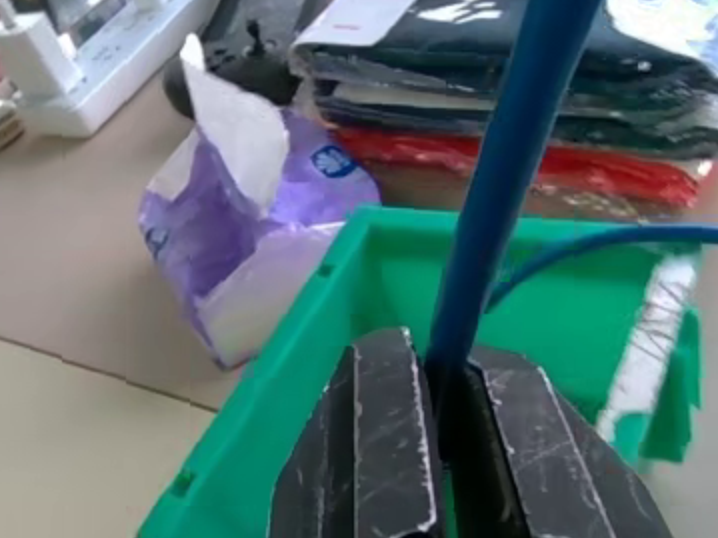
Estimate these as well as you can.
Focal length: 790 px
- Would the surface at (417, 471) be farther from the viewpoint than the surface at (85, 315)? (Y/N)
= N
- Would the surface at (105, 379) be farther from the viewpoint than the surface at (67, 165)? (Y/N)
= N
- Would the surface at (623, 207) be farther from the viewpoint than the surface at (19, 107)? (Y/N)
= N
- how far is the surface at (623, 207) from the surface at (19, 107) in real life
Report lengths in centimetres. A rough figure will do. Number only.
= 46
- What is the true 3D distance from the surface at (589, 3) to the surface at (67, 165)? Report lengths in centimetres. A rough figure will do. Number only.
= 57
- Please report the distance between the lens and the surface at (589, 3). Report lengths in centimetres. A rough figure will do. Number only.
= 7
